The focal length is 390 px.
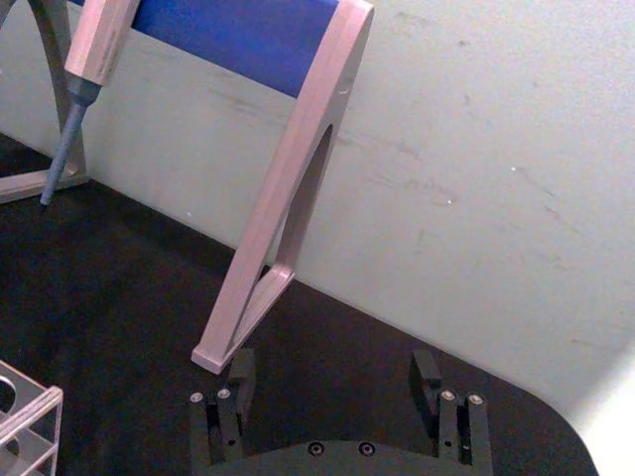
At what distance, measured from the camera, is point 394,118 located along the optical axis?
0.372 meters

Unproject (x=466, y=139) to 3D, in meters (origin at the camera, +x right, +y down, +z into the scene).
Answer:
(0.141, -0.092, 0.361)

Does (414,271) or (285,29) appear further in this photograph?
(414,271)

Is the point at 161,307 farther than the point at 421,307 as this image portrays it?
No

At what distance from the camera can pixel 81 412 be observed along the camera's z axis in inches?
9.36

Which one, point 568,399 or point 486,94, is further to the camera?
point 568,399

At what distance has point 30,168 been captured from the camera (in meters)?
0.457

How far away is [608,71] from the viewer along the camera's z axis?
12.47 inches

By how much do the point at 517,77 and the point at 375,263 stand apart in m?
0.219

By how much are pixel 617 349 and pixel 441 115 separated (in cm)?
29.6

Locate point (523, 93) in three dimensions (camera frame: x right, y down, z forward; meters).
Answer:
(0.181, -0.126, 0.337)

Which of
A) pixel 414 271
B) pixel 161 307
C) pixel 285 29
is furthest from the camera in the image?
pixel 414 271

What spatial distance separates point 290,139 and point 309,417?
0.204m

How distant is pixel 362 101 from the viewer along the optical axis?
0.374m

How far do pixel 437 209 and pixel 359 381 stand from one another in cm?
18.2

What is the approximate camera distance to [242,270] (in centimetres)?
28.1

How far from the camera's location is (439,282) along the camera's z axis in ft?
1.363

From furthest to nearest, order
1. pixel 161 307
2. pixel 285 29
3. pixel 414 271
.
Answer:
pixel 414 271 > pixel 161 307 > pixel 285 29

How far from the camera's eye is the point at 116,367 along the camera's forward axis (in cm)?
27.2

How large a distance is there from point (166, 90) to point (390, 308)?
34.7 cm

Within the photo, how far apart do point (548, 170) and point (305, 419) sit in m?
0.302

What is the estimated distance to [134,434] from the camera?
0.237 meters

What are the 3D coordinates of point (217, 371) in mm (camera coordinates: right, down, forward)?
(-74, 101, 296)
